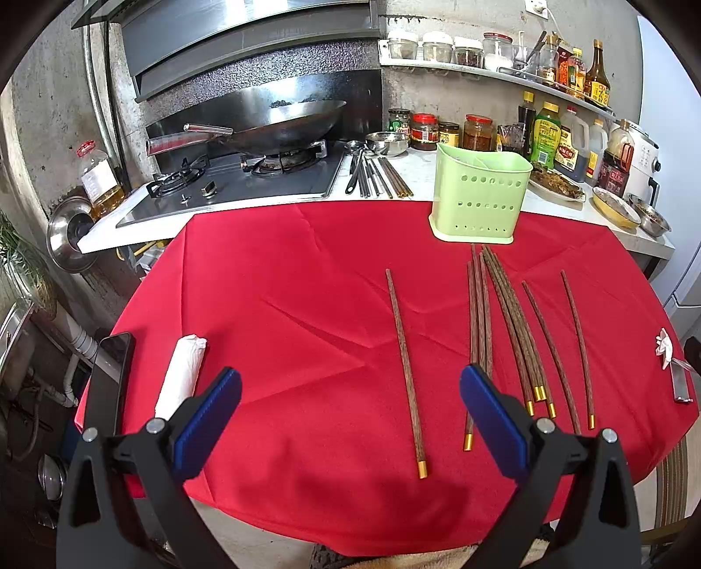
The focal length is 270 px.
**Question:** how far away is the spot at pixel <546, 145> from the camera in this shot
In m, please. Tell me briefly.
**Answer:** Close to 0.61 meters.

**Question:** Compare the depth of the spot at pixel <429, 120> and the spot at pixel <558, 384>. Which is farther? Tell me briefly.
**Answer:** Looks like the spot at pixel <429, 120>.

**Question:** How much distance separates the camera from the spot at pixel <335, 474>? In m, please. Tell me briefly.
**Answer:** Maybe 0.19 meters.

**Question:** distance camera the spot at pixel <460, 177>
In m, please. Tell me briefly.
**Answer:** Roughly 0.32 meters.

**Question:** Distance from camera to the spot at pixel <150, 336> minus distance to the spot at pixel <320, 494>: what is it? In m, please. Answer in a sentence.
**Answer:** The gap is 0.12 meters.

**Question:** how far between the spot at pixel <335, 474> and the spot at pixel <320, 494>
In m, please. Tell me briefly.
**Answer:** About 0.02 meters, straight-line.

